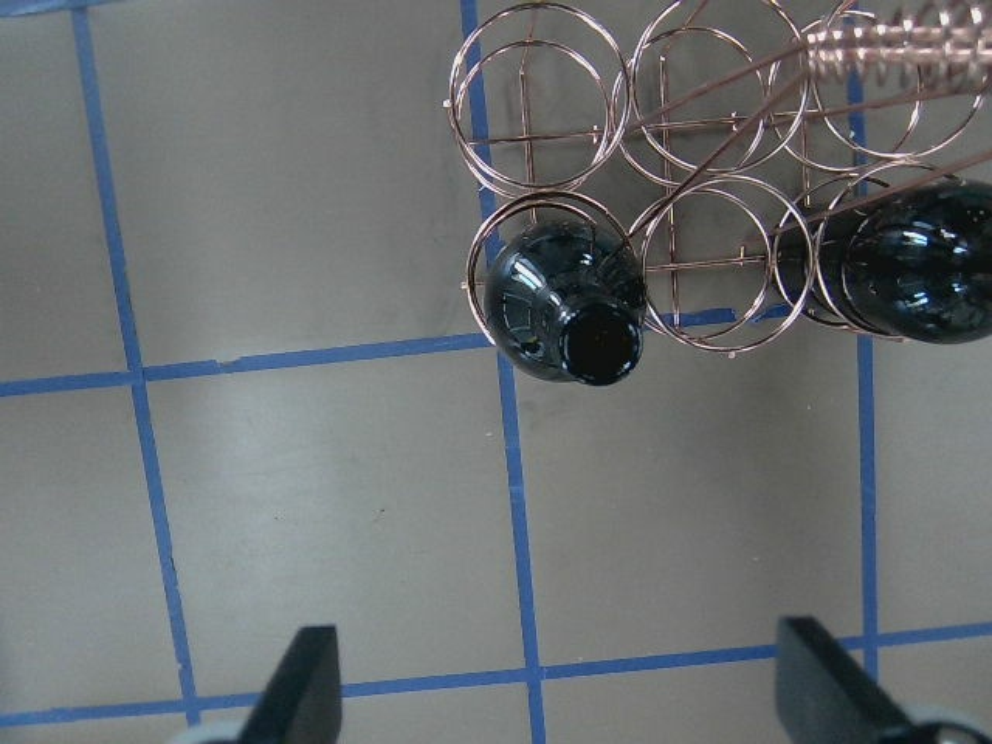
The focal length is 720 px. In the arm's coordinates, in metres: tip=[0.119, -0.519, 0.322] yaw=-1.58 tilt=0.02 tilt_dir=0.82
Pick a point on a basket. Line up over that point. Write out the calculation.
Basket: at (698, 295)
Going straight down, the gripper lands at: (524, 419)
Gap right in the image: about 0.113 m
Gap up in the image: about 0.080 m
Image right, in the arm's axes = (cos(yaw), sin(yaw)) = (cos(-1.58), sin(-1.58)) = (-0.009, -1.000)
Image up, in the arm's axes = (-sin(yaw), cos(yaw)) = (1.000, -0.009)
Move = gap right * image right + gap up * image up = 0.113 * (-0.009, -1.000) + 0.080 * (1.000, -0.009) = (0.079, -0.114) m
Goal = tip + move = (0.119, -0.519) + (0.079, -0.114) = (0.198, -0.633) m
Distance to move = sqrt(0.079^2 + (-0.114)^2) = 0.139 m
Lined up to begin with (within 0.02 m)? 0.139 >= 0.02, so no
